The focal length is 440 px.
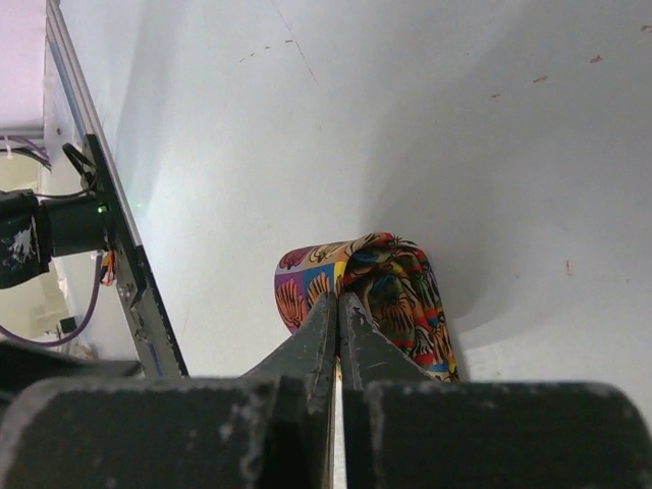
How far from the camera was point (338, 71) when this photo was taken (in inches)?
7.56

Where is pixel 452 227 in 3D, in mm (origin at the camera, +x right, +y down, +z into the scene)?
(47, -6, 162)

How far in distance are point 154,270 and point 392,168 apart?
0.332 metres

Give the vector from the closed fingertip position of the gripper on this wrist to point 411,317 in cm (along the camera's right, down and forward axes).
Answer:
(2.8, 0.9, 1.6)

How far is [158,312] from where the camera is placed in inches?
17.54

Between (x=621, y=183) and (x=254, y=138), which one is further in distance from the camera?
(x=254, y=138)

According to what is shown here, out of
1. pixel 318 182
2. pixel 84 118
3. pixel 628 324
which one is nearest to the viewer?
pixel 628 324

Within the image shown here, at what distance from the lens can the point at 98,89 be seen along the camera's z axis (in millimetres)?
473

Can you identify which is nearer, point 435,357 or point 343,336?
point 343,336

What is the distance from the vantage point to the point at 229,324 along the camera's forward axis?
12.92 inches

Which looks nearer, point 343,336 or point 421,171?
point 343,336

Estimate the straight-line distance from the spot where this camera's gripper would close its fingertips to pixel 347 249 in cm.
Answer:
1.7

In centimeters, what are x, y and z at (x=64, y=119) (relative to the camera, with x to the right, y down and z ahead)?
(-36.0, -17.2, 61.1)

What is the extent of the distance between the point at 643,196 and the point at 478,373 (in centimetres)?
8.5

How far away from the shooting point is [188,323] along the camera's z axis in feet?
1.290

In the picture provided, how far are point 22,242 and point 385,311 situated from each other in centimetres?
40.7

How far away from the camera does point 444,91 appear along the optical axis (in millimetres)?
154

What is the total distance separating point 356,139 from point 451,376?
10.6cm

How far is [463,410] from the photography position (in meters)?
0.032

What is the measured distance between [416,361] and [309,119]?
0.403ft

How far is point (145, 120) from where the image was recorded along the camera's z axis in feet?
1.255

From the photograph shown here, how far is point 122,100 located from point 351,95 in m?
0.316

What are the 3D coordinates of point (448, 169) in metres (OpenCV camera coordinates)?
(0.045, -0.027, 0.158)

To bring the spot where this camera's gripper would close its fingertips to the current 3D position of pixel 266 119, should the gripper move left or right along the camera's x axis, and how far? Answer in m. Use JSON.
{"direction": "left", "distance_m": 0.037}

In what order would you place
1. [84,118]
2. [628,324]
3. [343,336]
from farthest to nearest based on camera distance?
[84,118], [628,324], [343,336]

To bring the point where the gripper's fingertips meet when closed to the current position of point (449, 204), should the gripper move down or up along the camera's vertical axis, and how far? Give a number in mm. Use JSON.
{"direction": "up", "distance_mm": 33}

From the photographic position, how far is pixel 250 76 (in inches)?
9.70
